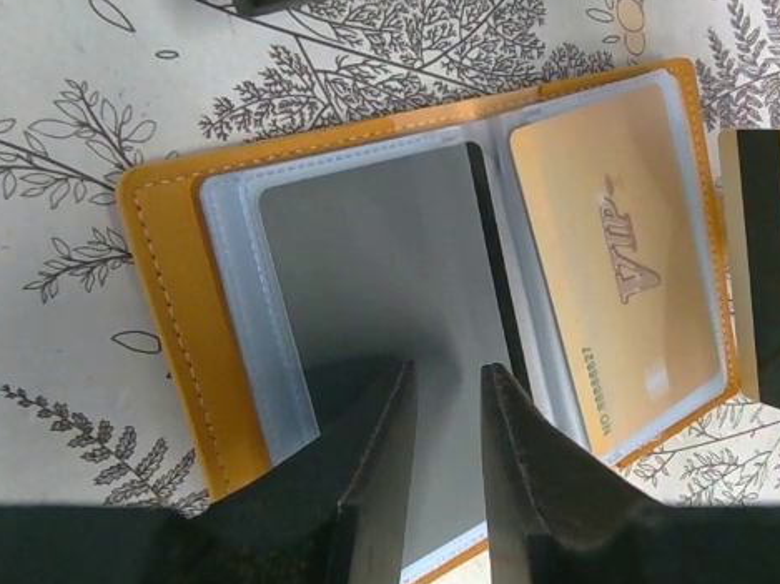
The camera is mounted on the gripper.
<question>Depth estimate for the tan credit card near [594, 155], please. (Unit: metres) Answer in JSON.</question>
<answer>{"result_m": 0.177}</answer>
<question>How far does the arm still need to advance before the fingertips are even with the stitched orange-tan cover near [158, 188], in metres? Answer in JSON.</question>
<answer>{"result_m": 0.015}</answer>
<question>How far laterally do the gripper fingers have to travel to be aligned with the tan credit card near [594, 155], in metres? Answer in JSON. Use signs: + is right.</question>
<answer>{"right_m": 0.035}</answer>
